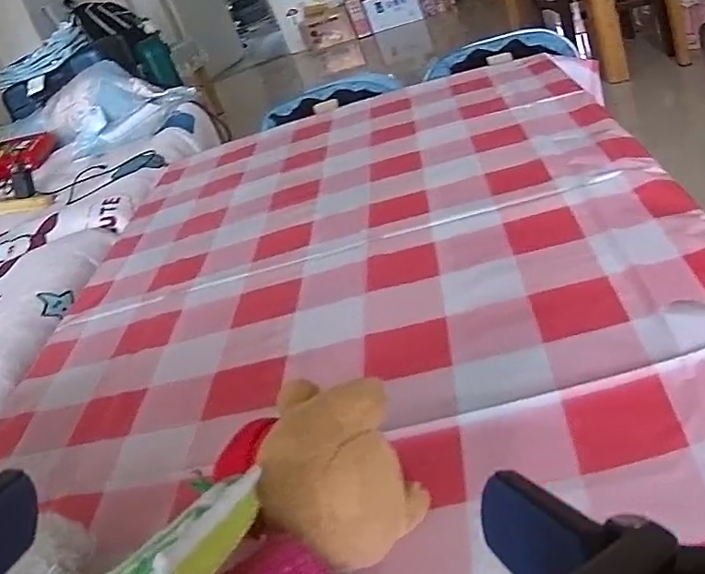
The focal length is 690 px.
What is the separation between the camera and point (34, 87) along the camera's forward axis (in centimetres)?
167.5

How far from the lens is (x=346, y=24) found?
146.00 inches

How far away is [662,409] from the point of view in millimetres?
288

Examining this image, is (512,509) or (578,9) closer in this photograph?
(512,509)

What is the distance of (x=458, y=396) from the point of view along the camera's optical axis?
0.345m

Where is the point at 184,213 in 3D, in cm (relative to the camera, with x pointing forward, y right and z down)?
(71.8, -17.8, -7.9)

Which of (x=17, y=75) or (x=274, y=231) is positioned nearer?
(x=274, y=231)

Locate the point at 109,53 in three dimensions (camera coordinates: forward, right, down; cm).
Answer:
(170.8, -64.1, -63.8)

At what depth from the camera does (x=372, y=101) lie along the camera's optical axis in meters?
0.850

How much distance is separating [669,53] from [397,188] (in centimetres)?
174.1

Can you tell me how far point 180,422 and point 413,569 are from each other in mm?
194

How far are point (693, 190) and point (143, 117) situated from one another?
1.226m

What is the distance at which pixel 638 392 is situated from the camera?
0.302 metres

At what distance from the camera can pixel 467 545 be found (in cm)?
26.3

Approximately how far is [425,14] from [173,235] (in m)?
3.361

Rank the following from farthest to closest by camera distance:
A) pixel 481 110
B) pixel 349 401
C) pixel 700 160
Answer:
pixel 700 160 > pixel 481 110 > pixel 349 401

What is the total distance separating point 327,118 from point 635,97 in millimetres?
1229

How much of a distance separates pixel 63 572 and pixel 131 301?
32.7 centimetres

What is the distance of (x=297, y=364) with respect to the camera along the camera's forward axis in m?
0.415

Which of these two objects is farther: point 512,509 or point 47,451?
point 47,451

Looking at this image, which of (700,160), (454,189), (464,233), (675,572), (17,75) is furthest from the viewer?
(17,75)

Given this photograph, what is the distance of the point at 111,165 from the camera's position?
1362 millimetres

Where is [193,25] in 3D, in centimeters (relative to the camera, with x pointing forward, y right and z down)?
(401.4, -95.8, -164.4)
